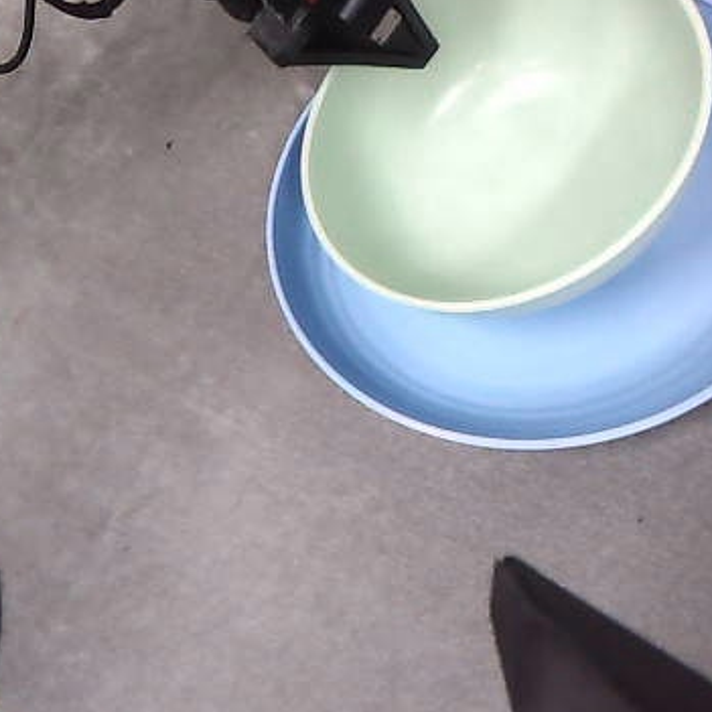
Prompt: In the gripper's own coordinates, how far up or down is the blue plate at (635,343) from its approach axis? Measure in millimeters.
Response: down 38 mm

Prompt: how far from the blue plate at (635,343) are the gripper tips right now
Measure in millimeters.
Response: roughly 251 mm

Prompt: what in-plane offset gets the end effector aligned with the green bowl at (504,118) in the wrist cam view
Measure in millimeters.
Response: right 102 mm / up 34 mm

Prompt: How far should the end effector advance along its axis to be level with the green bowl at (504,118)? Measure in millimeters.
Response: roughly 271 mm

